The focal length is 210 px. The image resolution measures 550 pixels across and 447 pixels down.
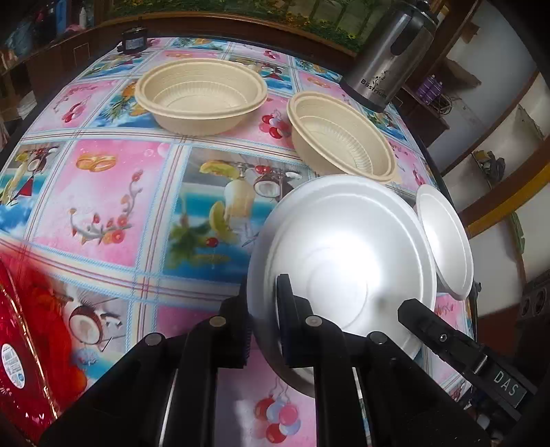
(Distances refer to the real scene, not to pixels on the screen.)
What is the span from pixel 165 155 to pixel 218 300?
0.446 feet

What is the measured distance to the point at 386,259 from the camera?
15.6 cm

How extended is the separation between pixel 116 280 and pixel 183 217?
7.2 cm

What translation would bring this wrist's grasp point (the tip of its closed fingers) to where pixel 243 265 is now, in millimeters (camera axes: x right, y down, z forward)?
(-16, -6, 23)

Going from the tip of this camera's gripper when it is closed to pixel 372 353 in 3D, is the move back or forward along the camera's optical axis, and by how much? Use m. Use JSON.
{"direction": "back", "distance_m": 0.072}

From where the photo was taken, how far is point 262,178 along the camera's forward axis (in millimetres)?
193

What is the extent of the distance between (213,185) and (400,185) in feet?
0.880

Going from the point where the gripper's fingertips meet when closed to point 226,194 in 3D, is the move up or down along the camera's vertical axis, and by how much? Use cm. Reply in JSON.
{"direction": "up", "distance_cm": 6.2}

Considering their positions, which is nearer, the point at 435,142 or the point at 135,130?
the point at 135,130

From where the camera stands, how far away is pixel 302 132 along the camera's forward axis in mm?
174

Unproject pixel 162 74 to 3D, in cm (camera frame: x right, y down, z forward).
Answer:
(-11.9, -17.5, 17.5)

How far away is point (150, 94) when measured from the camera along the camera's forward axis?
6.70 inches

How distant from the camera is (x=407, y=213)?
141mm

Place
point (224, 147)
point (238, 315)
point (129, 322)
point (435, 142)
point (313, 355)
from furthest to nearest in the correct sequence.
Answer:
point (435, 142) → point (224, 147) → point (129, 322) → point (238, 315) → point (313, 355)

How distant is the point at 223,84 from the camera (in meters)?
0.224

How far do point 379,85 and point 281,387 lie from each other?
501 millimetres

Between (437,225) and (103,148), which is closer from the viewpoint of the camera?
(103,148)

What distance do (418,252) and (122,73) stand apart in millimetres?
455

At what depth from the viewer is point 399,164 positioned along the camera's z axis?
298 mm

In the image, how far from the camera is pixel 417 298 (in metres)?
0.129

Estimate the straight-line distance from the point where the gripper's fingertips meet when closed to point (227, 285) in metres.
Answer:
0.030

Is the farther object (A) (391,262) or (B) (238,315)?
(A) (391,262)

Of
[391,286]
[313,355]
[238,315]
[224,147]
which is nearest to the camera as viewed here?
[313,355]

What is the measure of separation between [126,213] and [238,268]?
10.0 centimetres

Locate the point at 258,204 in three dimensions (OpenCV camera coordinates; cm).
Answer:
(-0.6, -1.8, 17.9)

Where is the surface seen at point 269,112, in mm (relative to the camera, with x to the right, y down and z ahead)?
(5, -146, 245)

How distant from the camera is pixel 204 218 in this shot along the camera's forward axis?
0.160 m
